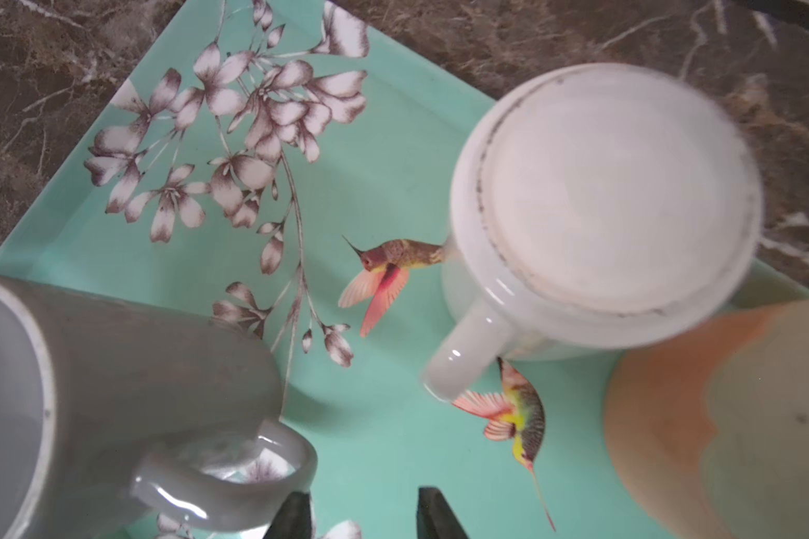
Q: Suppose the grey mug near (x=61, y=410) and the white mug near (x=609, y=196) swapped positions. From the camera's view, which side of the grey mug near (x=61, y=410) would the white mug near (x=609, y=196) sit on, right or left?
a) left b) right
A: a
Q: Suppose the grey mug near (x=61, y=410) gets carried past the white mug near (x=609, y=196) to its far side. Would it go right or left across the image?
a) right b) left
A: a
